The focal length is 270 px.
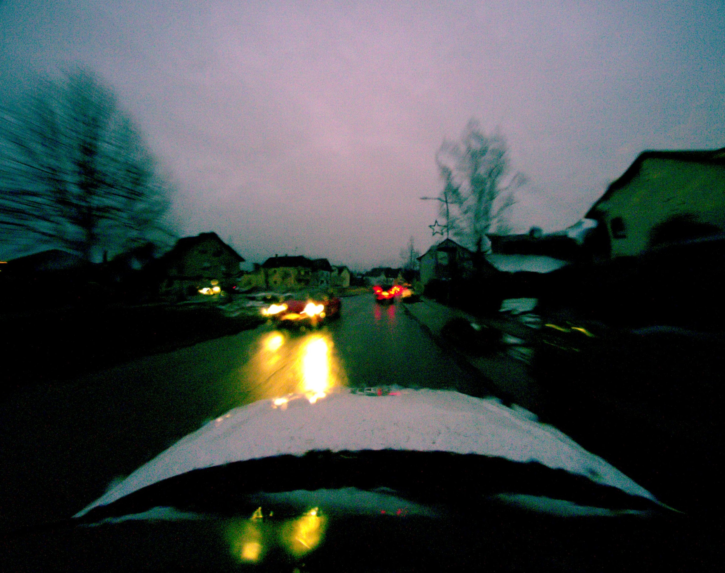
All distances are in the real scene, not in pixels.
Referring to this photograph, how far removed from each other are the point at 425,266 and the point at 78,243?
4984 centimetres

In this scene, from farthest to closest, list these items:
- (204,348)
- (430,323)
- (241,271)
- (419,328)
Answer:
(241,271) > (430,323) > (419,328) > (204,348)

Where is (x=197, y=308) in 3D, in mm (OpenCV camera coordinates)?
(-9438, 1274, 15007)

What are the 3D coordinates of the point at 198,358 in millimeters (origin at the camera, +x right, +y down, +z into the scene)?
(-3627, 1559, 5831)

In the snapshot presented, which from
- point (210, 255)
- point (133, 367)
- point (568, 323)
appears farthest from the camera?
point (210, 255)

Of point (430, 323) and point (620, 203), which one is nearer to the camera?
point (430, 323)

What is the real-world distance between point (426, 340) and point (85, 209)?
12.6 m

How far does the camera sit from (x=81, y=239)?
10.1m

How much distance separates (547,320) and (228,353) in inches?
246

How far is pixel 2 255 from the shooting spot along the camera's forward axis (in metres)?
8.11

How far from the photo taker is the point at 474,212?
21.9 feet

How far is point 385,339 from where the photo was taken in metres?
7.56

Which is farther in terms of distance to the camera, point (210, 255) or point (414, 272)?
point (210, 255)

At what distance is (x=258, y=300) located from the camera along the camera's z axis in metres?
21.3

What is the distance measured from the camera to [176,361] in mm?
5665

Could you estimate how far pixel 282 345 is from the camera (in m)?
6.83

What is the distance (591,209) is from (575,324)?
25726mm

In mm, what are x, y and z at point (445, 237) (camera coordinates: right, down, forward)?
(2055, -1236, 7186)

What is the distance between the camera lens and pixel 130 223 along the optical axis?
9779 mm

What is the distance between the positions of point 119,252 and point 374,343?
1021 cm

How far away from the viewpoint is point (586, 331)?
102 inches

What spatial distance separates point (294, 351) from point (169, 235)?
8.09 m

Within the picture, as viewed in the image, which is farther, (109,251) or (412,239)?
(412,239)
